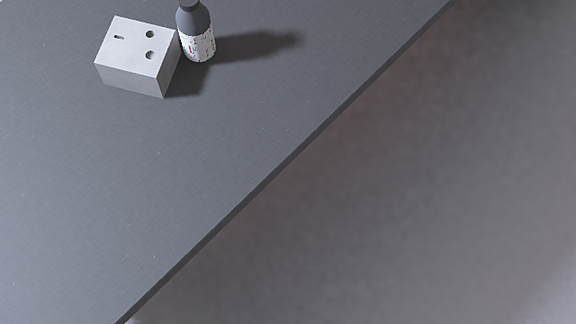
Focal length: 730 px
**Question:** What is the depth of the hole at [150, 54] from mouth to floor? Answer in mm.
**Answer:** ~8 millimeters

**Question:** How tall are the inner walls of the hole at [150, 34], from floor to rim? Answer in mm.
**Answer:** ~10 millimeters

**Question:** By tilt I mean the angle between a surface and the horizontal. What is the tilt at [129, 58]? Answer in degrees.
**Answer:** ~0 degrees

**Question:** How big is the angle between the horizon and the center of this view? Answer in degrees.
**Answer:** ~67 degrees

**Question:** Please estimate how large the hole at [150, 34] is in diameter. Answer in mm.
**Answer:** ~13 millimeters

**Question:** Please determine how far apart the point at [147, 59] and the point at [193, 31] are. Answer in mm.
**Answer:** ~86 millimeters

